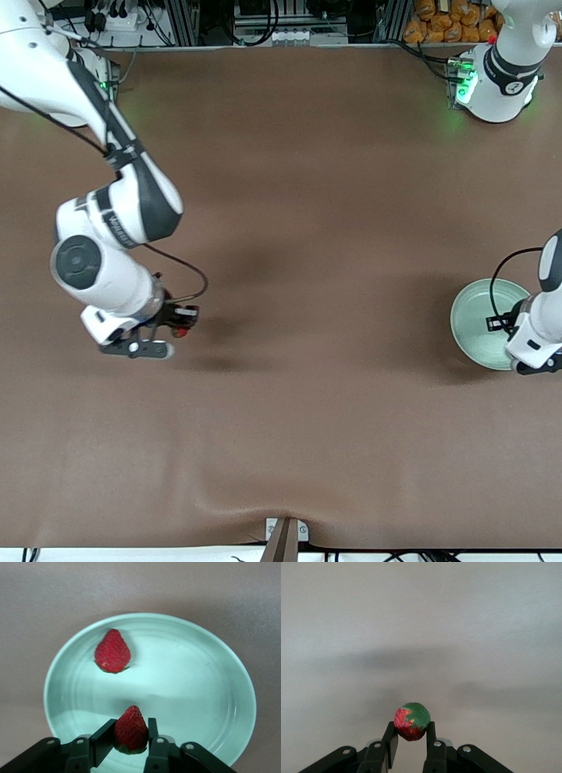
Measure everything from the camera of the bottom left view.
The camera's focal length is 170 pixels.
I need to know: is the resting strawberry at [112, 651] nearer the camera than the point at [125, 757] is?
Yes.

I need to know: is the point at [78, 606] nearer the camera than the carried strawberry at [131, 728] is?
No.

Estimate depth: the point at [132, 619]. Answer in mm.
Approx. 136 mm.

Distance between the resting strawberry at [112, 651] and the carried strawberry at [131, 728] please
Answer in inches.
Approx. 2.5 in.

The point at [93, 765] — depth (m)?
Approx. 0.087 m.

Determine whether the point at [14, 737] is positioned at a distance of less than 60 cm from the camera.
Yes.

